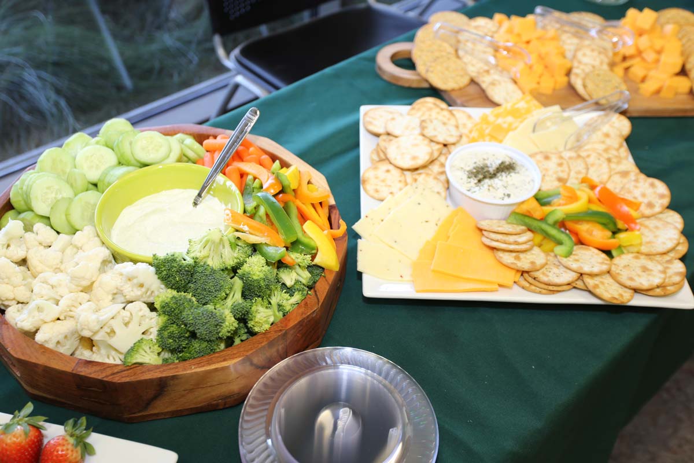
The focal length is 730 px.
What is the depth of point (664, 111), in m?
0.983
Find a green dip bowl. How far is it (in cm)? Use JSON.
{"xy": [152, 186], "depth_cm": 72.8}
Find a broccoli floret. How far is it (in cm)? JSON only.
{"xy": [219, 250], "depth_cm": 64.1}
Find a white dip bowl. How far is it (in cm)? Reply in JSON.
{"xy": [479, 198], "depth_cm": 75.8}
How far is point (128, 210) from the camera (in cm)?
71.0
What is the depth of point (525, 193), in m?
0.771
